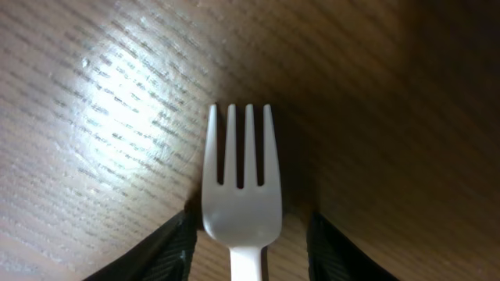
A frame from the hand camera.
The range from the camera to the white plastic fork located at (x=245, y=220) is 3.2 inches.
